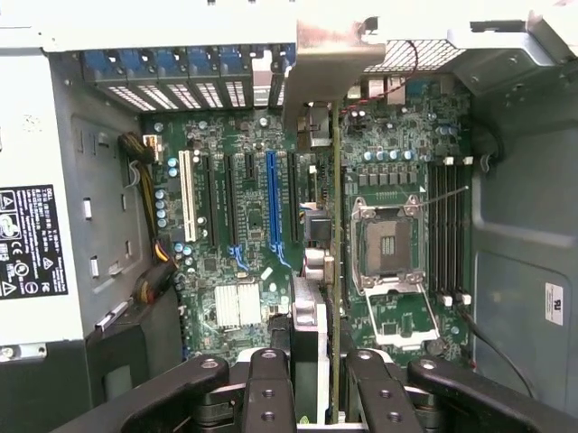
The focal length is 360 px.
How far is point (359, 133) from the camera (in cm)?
35.3
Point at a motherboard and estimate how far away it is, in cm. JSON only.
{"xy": [244, 196], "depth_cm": 35.1}
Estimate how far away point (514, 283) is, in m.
0.317
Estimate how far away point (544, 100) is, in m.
0.264
